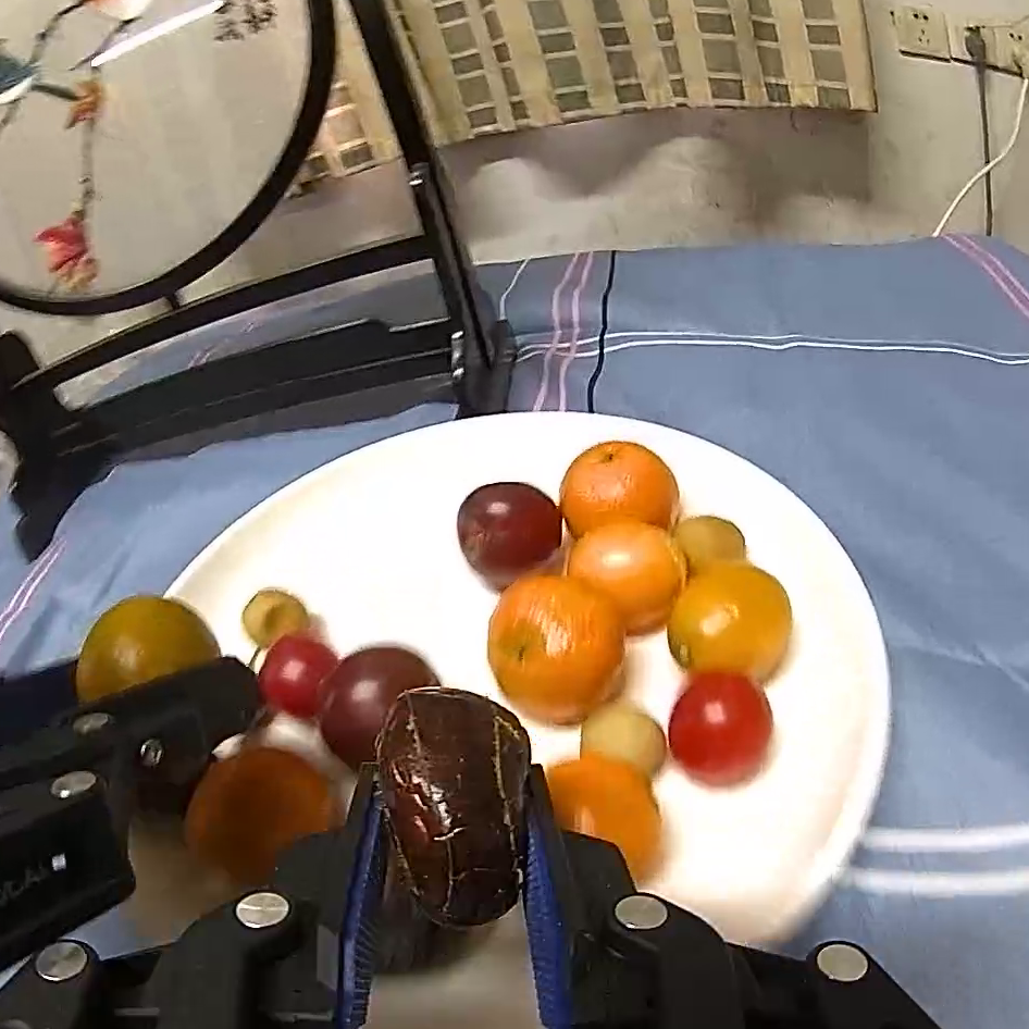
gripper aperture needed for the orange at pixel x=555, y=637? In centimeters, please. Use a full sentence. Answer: From the image, the width of the orange at pixel x=555, y=637 is estimated at 4.0 centimeters.
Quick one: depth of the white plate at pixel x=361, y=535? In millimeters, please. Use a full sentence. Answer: Measured from the camera, the white plate at pixel x=361, y=535 is 289 millimeters away.
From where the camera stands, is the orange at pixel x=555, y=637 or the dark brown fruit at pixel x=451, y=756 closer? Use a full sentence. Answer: For the orange at pixel x=555, y=637 versus the dark brown fruit at pixel x=451, y=756, closer to the camera is the dark brown fruit.
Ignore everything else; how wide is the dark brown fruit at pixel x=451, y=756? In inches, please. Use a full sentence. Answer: The dark brown fruit at pixel x=451, y=756 is approximately 0.9 inches in width.
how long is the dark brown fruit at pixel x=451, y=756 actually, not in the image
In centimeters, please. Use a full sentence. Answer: A ruler laid along the dark brown fruit at pixel x=451, y=756 would read about 4.1 centimeters.
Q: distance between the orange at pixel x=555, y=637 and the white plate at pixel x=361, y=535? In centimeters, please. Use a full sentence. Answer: The vector from the orange at pixel x=555, y=637 to the white plate at pixel x=361, y=535 has a length of 13.0 centimeters.
